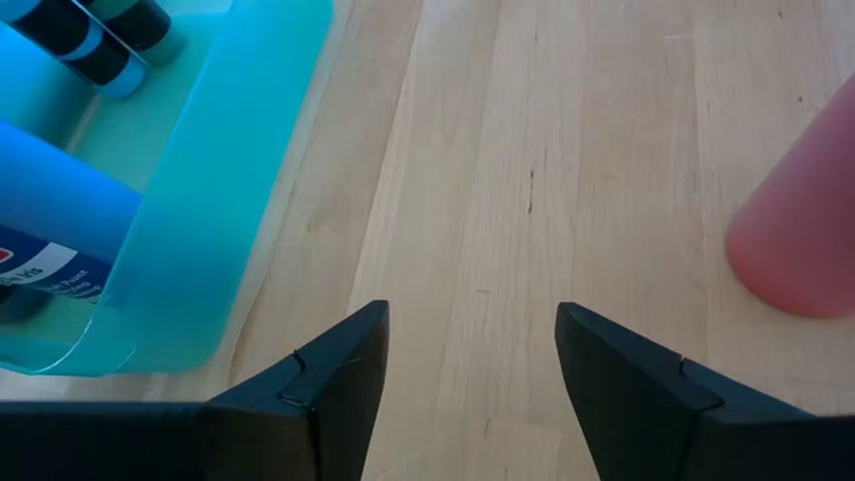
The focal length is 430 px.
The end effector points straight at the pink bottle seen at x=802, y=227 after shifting 9 cm right and 2 cm up.
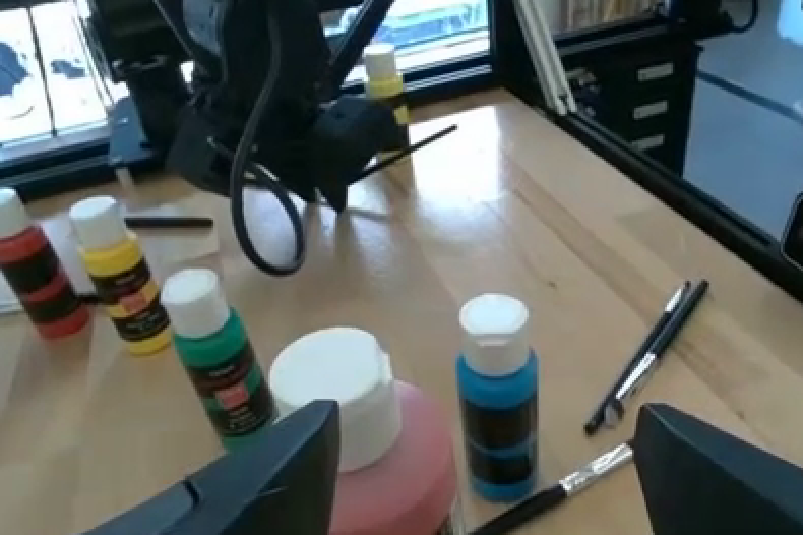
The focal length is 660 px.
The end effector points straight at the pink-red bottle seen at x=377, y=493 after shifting 2 cm left and 3 cm down.
